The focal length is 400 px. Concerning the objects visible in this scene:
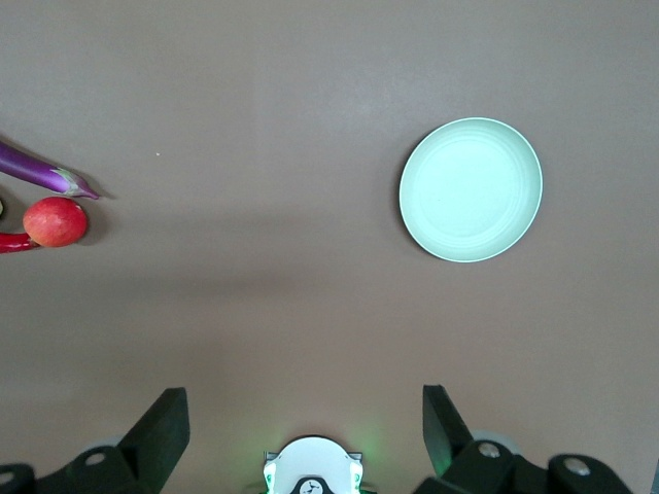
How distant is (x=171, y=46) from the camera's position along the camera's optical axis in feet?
1.909

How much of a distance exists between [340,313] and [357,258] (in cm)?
10.2

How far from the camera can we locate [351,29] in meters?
0.579

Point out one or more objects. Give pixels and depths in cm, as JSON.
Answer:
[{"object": "green plate", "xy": [471, 190], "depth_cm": 63.6}, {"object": "eggplant", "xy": [41, 174], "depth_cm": 58.9}, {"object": "red fruit", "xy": [56, 221], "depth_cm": 58.3}]

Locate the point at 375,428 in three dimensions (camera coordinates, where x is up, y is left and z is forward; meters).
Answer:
(-0.339, -0.081, 0.747)

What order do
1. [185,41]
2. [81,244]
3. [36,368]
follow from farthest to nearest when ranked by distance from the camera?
[36,368] → [81,244] → [185,41]

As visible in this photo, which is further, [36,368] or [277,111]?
[36,368]

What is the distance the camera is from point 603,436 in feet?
2.486

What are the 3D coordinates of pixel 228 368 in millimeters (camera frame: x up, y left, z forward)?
(-216, 186, 712)

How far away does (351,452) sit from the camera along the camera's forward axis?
759 millimetres

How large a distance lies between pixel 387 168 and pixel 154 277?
0.426m

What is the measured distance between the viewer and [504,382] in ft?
2.381

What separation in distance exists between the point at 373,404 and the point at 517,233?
396mm

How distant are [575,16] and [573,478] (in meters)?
0.693

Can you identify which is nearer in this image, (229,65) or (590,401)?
(229,65)

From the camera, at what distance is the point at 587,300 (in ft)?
2.257

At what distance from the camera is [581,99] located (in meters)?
0.606

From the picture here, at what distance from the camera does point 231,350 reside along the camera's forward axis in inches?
27.69
